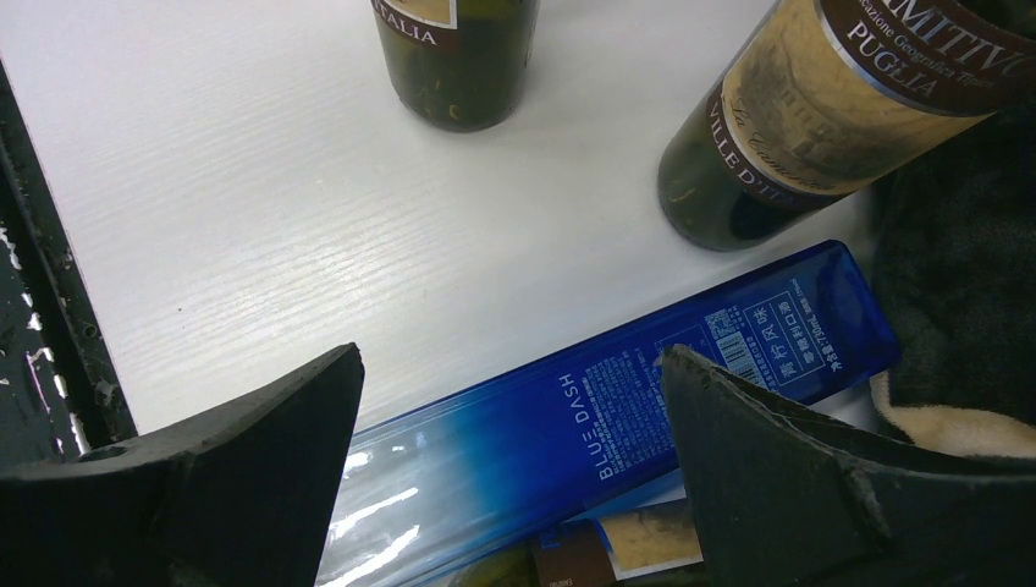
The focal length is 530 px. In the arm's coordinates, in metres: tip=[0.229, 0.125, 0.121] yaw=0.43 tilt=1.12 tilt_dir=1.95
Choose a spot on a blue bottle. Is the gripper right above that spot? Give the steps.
Blue bottle: at (473, 471)
Where the gripper would land: (496, 373)
Error right in the image: about -0.008 m
Error up in the image: about -0.037 m
Image right, in the arm's axes = (cos(yaw), sin(yaw)) = (cos(0.43), sin(0.43)) = (0.909, 0.417)
Image up, in the arm's axes = (-sin(yaw), cos(yaw)) = (-0.417, 0.909)
Move = error right * image right + error up * image up = -0.008 * (0.909, 0.417) + (-0.037) * (-0.417, 0.909) = (0.008, -0.037) m
Target = tip + move = (0.229, 0.125) + (0.008, -0.037) = (0.237, 0.088) m
Length of the move = sqrt(0.008^2 + (-0.037)^2) = 0.038 m
Lined up (within 0.02 m)? 0.038 >= 0.02, so no
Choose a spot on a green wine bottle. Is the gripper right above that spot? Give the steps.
Green wine bottle: at (455, 42)
Where the gripper would land: (496, 373)
Error right in the image: about -0.020 m
Error up in the image: about 0.130 m
Image right, in the arm's axes = (cos(yaw), sin(yaw)) = (cos(0.43), sin(0.43)) = (0.909, 0.417)
Image up, in the arm's axes = (-sin(yaw), cos(yaw)) = (-0.417, 0.909)
Move = error right * image right + error up * image up = -0.020 * (0.909, 0.417) + 0.130 * (-0.417, 0.909) = (-0.072, 0.110) m
Target = tip + move = (0.229, 0.125) + (-0.072, 0.110) = (0.157, 0.235) m
Length of the move = sqrt((-0.072)^2 + 0.110^2) = 0.131 m
Lined up (within 0.02 m)? 0.131 >= 0.02, so no
